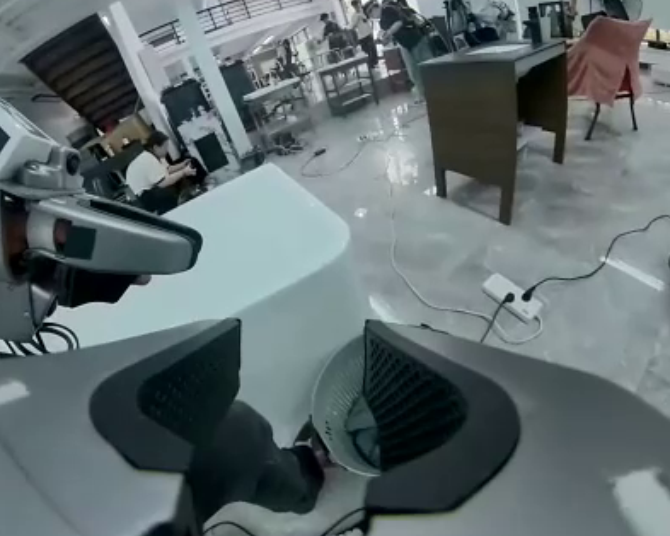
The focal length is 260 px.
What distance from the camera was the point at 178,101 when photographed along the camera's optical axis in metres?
2.300

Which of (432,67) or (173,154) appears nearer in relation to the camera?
(432,67)

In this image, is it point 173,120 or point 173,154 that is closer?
point 173,120

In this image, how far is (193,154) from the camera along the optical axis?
229.0 centimetres

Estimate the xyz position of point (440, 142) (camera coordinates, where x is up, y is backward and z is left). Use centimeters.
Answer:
(59.2, -114.8, -54.4)

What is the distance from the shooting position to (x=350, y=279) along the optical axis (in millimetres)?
557

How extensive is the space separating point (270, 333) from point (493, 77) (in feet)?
3.581

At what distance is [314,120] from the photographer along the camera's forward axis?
3.334m

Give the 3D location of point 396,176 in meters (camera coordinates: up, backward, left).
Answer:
(0.606, -1.683, -0.433)

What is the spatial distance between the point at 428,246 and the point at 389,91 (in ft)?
11.170

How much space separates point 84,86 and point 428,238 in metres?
4.961

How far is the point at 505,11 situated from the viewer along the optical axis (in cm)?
120.0

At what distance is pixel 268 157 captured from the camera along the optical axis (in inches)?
108.25

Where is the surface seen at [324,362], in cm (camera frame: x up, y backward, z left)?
(-23.6, -65.4, 2.2)

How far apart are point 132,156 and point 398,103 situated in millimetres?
3313

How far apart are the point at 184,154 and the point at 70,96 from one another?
239.1cm

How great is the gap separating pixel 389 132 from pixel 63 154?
8.640 ft

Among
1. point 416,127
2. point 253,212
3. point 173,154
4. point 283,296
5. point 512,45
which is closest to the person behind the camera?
point 283,296

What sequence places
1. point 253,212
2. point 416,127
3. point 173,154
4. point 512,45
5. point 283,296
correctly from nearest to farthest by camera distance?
point 283,296 < point 253,212 < point 512,45 < point 416,127 < point 173,154

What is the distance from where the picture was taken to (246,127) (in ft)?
9.543

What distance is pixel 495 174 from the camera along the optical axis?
3.305 ft

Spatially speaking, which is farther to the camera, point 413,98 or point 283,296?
point 413,98

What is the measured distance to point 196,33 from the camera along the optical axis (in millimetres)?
1825
